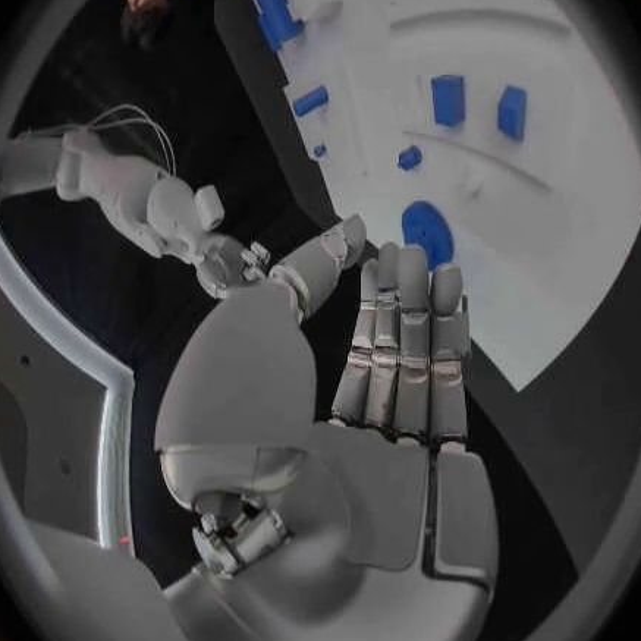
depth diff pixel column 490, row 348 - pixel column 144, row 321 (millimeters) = -891
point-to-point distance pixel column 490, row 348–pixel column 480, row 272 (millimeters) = 75
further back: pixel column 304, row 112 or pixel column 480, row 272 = pixel column 304, row 112
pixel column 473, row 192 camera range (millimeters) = 100
